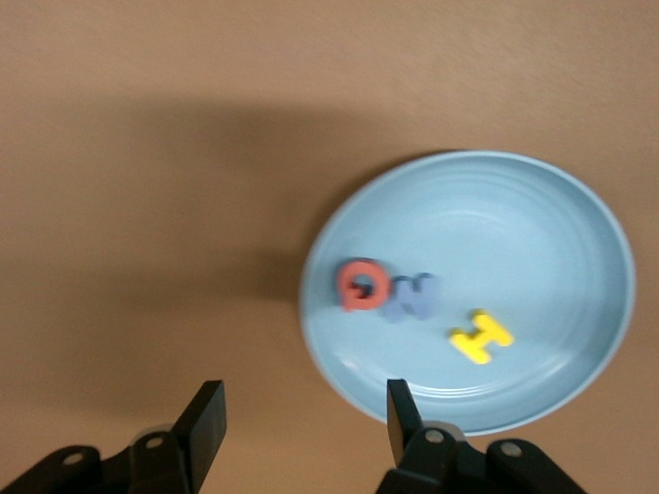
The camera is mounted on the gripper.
The spot at 458,462 — depth? A rough figure will do.
4 inches.

How far apart are the spot at 367,110 and the spot at 18,295 in real space, point to point? A rough figure will do.
11 inches.

From the spot at 240,248, how far is the spot at 37,131? A rough figure will do.
6 inches.

